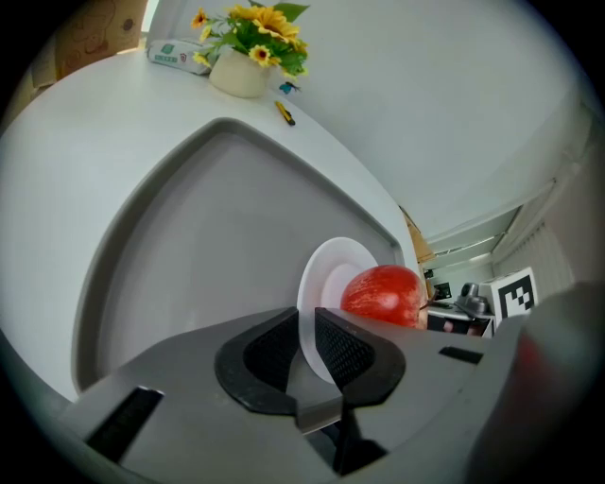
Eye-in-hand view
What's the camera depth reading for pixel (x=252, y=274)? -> 3.9 inches
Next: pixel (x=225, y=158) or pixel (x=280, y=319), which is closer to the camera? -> Pixel (x=280, y=319)
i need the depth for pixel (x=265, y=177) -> 5.3 inches
